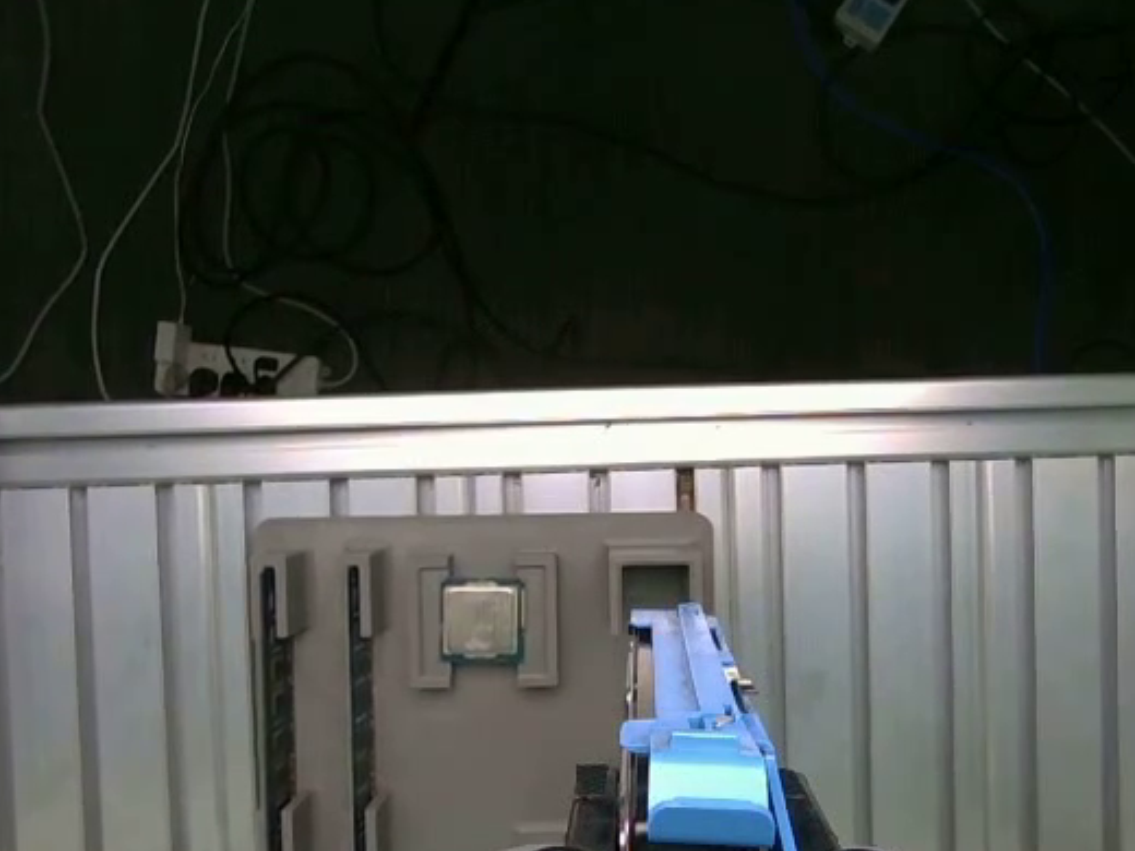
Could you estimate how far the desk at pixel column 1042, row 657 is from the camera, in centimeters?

40.9

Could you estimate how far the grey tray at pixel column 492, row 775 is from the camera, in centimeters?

39.1

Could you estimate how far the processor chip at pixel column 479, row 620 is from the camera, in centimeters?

37.9

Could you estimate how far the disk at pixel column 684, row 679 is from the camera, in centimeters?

18.1

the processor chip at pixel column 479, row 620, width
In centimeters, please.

3.5

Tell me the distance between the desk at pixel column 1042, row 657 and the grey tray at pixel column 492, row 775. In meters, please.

0.264

